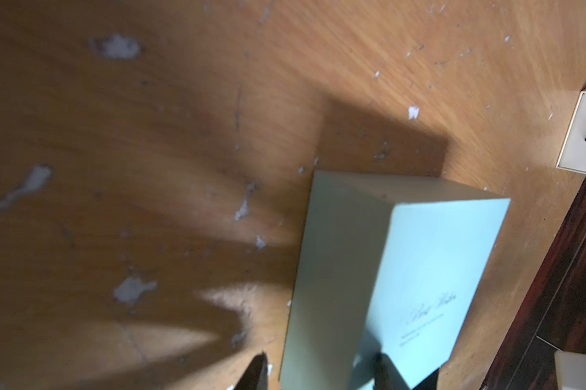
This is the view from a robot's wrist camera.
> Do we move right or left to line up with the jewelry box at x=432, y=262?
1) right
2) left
1
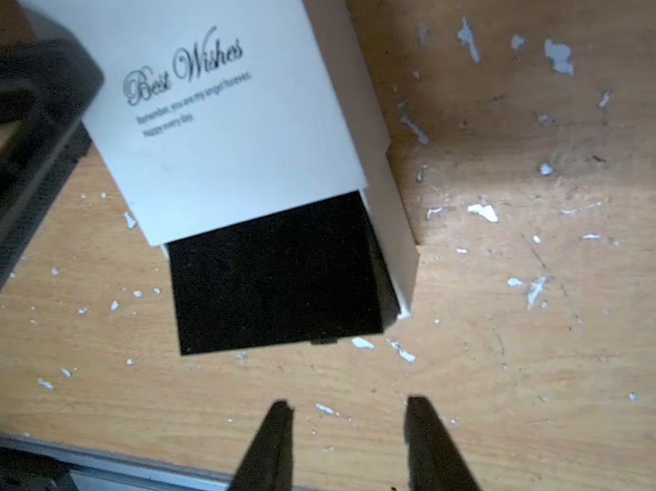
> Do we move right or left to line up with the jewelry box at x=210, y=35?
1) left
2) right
1
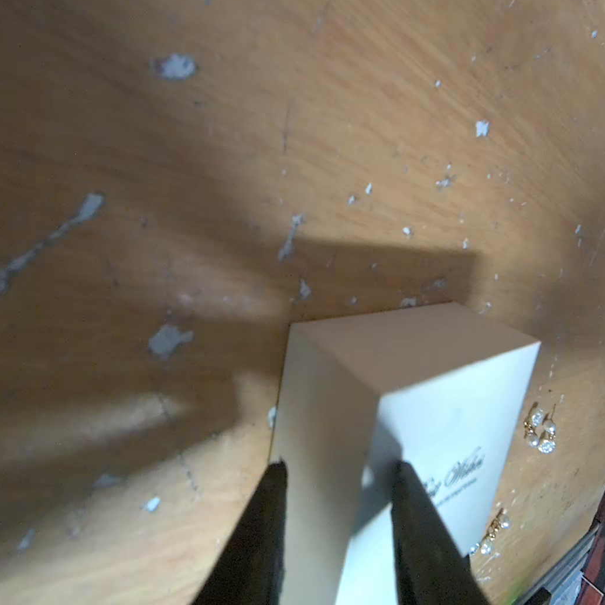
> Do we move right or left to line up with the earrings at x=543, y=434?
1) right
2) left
1
